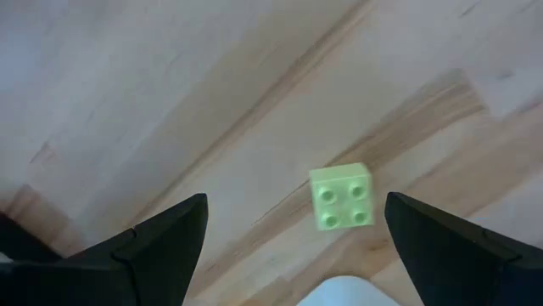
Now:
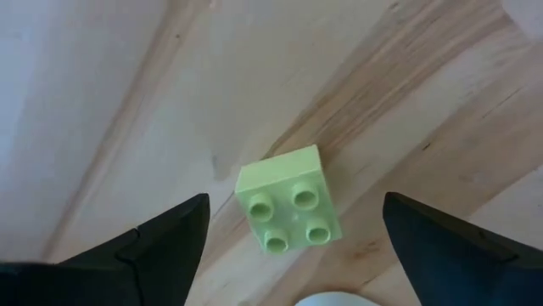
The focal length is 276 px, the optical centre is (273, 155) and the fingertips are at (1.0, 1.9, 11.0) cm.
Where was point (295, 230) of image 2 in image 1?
[344, 214]
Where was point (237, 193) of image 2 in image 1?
[314, 183]
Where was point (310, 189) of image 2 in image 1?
[363, 186]
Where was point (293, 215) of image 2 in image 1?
[345, 203]
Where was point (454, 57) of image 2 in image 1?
[450, 124]
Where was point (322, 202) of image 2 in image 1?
[367, 197]
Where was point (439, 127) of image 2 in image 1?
[439, 163]
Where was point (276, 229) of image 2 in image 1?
[333, 211]
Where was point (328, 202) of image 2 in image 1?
[370, 197]
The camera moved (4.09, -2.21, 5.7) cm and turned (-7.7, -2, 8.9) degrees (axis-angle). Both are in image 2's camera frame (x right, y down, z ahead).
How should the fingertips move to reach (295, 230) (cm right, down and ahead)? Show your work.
Same point in image 1: (344, 214)
Lens distortion: small
Without the rotation = (344, 214) rotated by (7.7, 2, -8.9) degrees = (358, 164)
Shift in y = 164 - 230 = -66 px
Pixels from centre = 164 - 155 = 9 px
Depth = (focal length * move down - pixels from centre * move ahead) / shift = (276 * (-2.21) - 9 * 5.7) / (-66) = (-609.96 - 51.3) / (-66) = -661.26 / (-66) = 10.0 cm
Right of the camera = (x - centre x) * depth / focal length = (295 - 273) * 10.0 / 276 = 0.8 cm
Down from the camera = (y - centre y) * depth / focal length = (230 - 155) * 10.0 / 276 = 2.7 cm
Offset = (right, down, depth) - fingertips = (0.8, 2.7, 10.0) - (1.0, 1.9, 11.0) = (-0.2, 0.8, -1.0) cm
Is that point where the fingertips would close? yes
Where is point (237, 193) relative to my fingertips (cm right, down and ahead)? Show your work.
Same point in image 1: (314, 183)
Lens distortion: small
Without the rotation = (314, 183) rotated by (7.7, 2, -8.9) degrees = (325, 139)
Shift in x = 325 - 237 = 88 px
Pixels from centre = 325 - 273 = 52 px
Depth = (focal length * move right - pixels from centre * move ahead) / shift = (276 * 4.09 - 52 * 5.7) / 88 = (1128.84 - 296.4) / 88 = 832.44 / 88 = 9.5 cm
Right of the camera = (x - centre x) * depth / focal length = (237 - 273) * 9.5 / 276 = -1.2 cm
Down from the camera = (y - centre y) * depth / focal length = (193 - 155) * 9.5 / 276 = 1.3 cm
Offset = (right, down, depth) - fingertips = (-1.2, 1.3, 9.5) - (1.0, 1.9, 11.0) = (-2.2, -0.6, -1.5) cm
Is that point where the fingertips would close? maybe
